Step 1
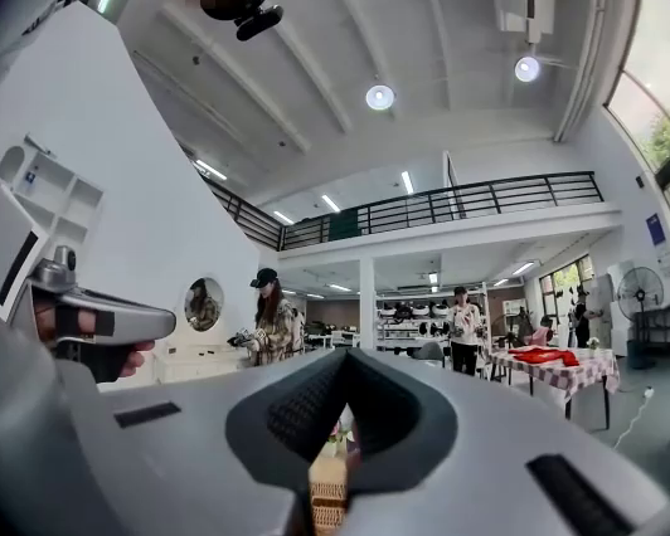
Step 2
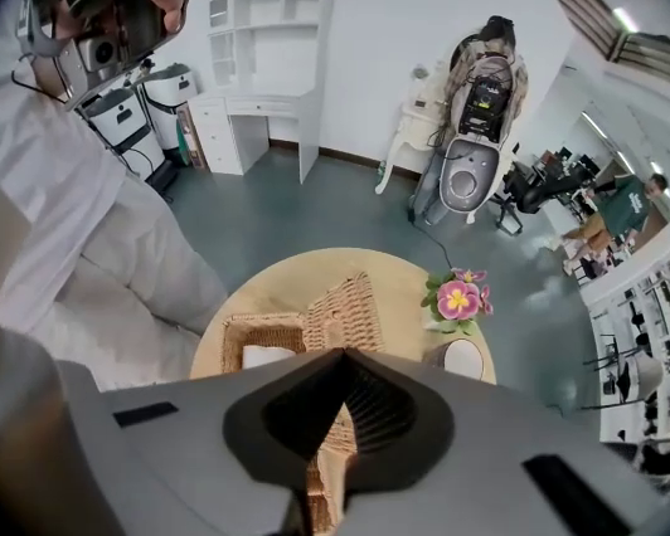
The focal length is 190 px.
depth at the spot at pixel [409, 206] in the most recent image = 1.55 metres
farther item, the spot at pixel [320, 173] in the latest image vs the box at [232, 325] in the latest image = The spot at pixel [320, 173] in the latest image
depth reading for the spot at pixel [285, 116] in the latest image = 1.09 metres
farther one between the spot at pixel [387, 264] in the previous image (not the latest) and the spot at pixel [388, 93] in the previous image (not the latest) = The spot at pixel [387, 264] in the previous image (not the latest)
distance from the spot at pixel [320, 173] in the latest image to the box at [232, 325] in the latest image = 1.74 metres
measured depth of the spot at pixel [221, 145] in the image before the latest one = 4.77 metres
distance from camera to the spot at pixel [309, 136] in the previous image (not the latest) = 4.73 metres
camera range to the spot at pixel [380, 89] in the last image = 1.15 metres
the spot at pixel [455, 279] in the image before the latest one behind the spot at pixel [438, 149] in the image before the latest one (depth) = 1.41 metres
